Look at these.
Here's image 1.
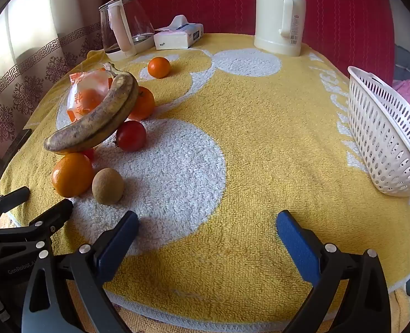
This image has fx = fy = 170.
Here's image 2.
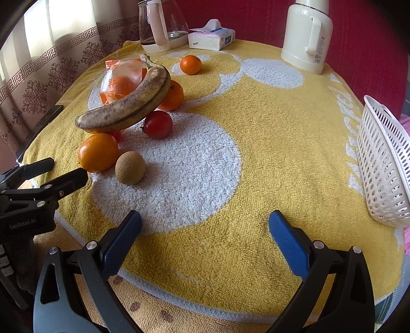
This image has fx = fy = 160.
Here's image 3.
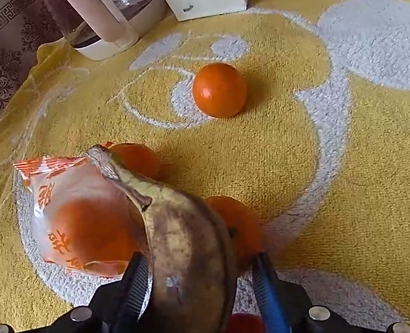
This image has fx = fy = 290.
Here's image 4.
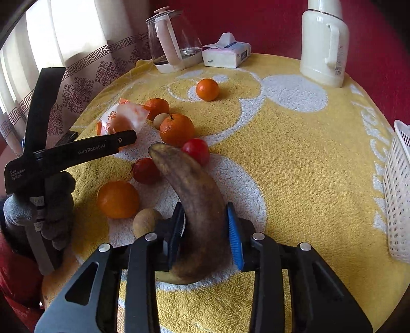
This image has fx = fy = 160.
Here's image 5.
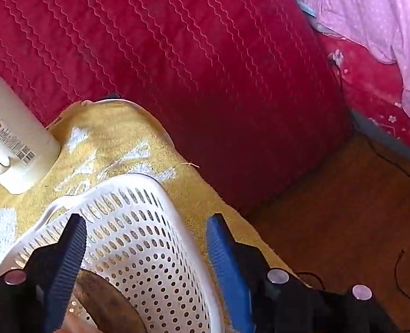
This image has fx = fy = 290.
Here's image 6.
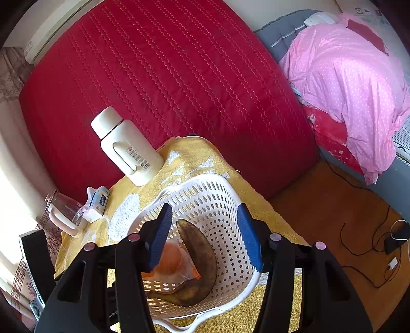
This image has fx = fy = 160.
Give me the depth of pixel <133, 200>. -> about 40.5cm
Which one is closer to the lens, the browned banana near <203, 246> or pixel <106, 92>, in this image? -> the browned banana near <203, 246>
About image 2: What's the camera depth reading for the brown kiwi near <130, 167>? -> about 11.9cm
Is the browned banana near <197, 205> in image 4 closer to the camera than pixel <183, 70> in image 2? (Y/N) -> Y
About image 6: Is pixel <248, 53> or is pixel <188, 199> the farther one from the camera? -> pixel <248, 53>
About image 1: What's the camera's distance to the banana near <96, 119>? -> about 11.9cm
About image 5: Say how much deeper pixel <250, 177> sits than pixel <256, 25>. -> about 15.7cm
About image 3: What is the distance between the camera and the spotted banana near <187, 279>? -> about 8.8cm
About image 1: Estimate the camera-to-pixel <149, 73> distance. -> about 23.8cm
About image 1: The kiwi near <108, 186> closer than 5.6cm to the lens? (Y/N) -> N
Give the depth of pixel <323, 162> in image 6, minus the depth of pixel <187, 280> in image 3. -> 83.3cm
